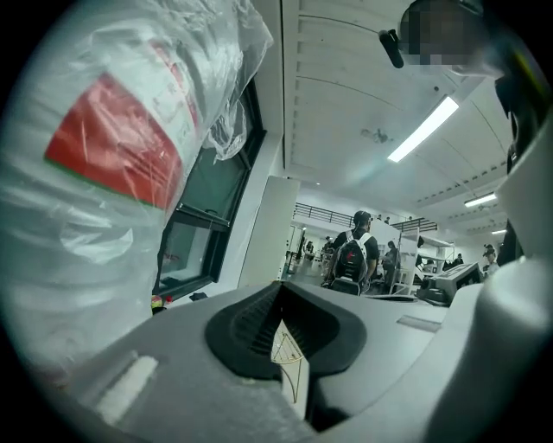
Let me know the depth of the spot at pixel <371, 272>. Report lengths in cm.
118.0 centimetres
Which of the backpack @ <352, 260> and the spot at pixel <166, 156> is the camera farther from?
The backpack @ <352, 260>
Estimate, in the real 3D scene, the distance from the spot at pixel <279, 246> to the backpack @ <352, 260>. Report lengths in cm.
82.7 centimetres
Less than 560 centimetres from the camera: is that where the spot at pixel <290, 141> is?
Yes
